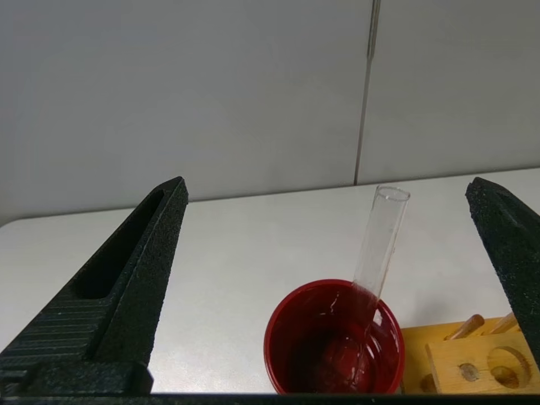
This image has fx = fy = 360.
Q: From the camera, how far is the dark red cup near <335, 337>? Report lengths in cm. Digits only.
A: 29.4
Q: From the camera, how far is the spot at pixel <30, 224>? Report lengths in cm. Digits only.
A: 42.0
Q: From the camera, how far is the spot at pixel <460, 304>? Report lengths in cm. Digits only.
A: 30.2
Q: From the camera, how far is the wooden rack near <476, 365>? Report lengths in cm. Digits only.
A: 19.7
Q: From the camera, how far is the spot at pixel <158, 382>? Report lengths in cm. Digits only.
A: 30.6
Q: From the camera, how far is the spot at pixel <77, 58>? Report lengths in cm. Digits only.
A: 26.9
